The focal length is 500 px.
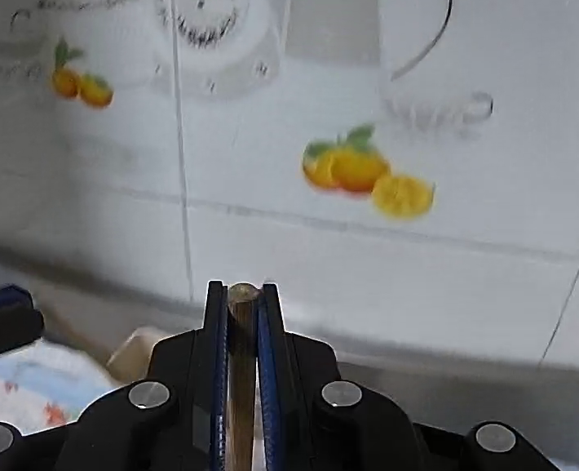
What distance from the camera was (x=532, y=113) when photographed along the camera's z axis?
0.305 meters

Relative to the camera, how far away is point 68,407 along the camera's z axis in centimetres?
47.4

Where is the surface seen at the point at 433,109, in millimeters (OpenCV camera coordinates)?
(99, -82, 324)

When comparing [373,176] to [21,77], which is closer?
[373,176]

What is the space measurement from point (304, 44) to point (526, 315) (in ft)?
0.920

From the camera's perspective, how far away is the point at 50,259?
0.508 m

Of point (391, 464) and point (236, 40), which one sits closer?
point (391, 464)

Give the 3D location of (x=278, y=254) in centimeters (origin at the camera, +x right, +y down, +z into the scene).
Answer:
(-0.9, 1.6, 41.8)

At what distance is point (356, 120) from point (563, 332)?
0.846 feet

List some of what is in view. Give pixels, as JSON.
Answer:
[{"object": "paler chopstick", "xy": [237, 434]}]

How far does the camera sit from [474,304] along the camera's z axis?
0.394m

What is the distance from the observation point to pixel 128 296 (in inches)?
18.63

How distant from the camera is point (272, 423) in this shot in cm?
8.4

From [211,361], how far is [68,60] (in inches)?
14.59

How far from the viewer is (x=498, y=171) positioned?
333 millimetres

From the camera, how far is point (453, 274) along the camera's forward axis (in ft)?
1.263

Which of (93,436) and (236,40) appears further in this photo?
(236,40)

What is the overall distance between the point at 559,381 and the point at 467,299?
12.4cm
